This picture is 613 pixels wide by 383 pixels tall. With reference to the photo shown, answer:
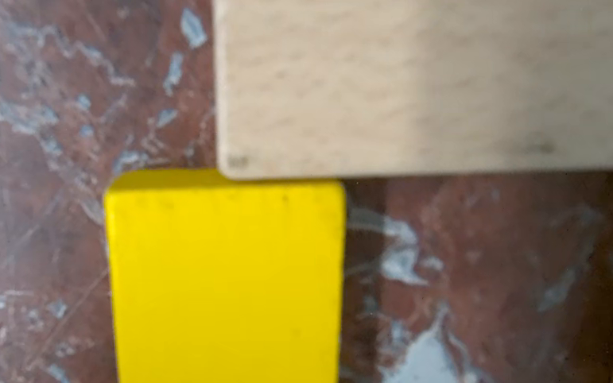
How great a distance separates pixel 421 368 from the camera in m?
0.09

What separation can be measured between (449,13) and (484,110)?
1.1 centimetres

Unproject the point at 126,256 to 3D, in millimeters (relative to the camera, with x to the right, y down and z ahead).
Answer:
(-23, 8, 64)

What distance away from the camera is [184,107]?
0.08m

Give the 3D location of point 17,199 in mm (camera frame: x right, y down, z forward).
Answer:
(-43, 1, 74)

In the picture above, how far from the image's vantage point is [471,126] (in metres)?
0.07

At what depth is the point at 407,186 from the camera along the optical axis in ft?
0.27

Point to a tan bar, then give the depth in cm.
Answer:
(591, 21), 6.7 cm

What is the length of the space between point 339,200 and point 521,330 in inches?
1.72

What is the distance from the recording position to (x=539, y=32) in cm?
6.6

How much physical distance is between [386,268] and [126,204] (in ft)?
0.14

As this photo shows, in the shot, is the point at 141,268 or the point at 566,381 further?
the point at 566,381

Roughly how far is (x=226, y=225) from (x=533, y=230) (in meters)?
0.05

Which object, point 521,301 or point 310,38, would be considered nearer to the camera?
point 310,38

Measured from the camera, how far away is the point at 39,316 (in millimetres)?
78

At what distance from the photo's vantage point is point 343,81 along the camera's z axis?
64 millimetres

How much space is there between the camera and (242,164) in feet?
0.21
